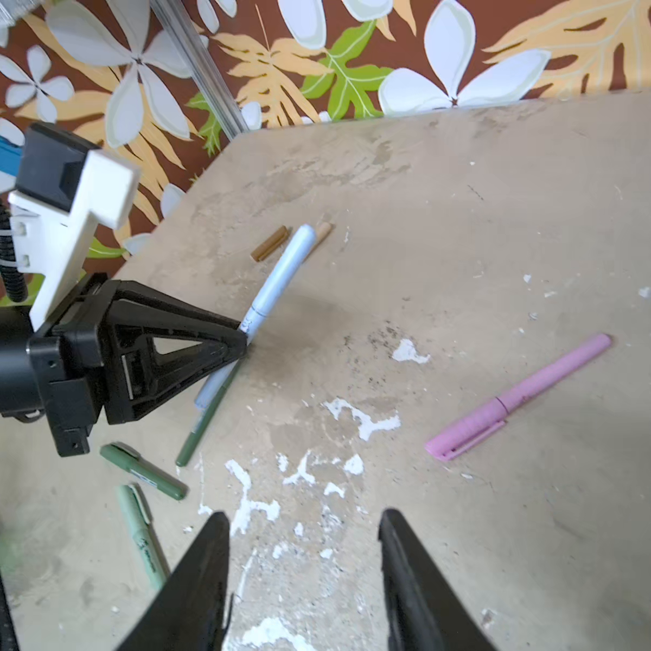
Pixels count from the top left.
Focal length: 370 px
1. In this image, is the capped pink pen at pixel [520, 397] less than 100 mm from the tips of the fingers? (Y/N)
N
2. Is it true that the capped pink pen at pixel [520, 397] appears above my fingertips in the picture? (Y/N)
Y
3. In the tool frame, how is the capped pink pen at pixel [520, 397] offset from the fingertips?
right by 148 mm / down by 63 mm / forward by 133 mm
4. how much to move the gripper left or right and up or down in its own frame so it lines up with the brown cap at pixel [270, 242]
left by 33 mm / down by 39 mm
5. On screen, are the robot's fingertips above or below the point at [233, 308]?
below
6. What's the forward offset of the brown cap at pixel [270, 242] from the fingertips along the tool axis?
approximately 407 mm
